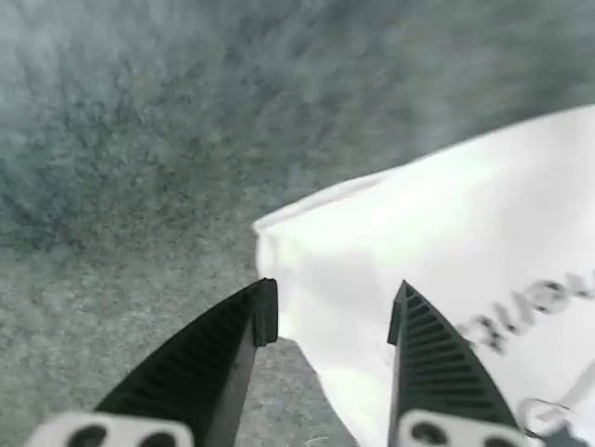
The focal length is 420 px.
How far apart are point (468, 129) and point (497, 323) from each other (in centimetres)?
7.8

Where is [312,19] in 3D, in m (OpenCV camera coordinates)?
(0.002, -0.059, 0.121)

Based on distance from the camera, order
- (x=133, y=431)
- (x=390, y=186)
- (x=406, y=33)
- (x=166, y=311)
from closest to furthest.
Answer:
(x=133, y=431) → (x=406, y=33) → (x=390, y=186) → (x=166, y=311)

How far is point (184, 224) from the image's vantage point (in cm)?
15.6

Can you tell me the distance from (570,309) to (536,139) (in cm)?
6.9

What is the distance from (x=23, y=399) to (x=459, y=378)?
8.21 inches

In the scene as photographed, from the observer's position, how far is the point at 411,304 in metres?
0.121

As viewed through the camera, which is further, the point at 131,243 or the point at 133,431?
the point at 131,243

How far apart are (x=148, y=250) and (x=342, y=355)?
0.092 m

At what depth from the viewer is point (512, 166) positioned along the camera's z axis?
14.1 centimetres

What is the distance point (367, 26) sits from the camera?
121 millimetres

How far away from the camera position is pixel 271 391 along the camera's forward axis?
19.7 centimetres

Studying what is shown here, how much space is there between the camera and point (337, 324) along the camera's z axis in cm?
17.2

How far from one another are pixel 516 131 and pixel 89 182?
14.5 cm

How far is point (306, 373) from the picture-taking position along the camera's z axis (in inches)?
7.53

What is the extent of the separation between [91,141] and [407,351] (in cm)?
11.9

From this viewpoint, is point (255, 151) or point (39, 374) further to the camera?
point (39, 374)

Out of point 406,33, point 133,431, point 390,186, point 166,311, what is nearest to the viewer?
point 133,431

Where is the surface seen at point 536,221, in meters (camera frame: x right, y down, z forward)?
(0.081, -0.001, 0.148)

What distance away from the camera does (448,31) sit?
0.398 feet

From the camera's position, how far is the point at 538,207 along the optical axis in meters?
0.146

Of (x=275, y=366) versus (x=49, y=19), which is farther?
(x=275, y=366)

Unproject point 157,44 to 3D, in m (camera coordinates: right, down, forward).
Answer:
(-0.044, -0.054, 0.126)
